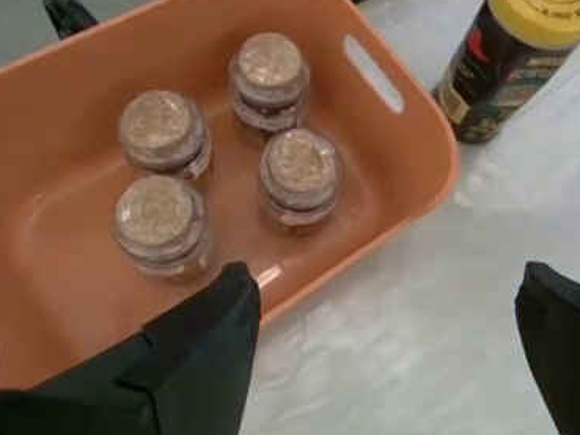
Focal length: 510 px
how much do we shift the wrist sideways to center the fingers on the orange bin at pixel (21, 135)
15.6 centimetres left

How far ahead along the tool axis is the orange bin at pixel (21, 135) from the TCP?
around 13.0 centimetres

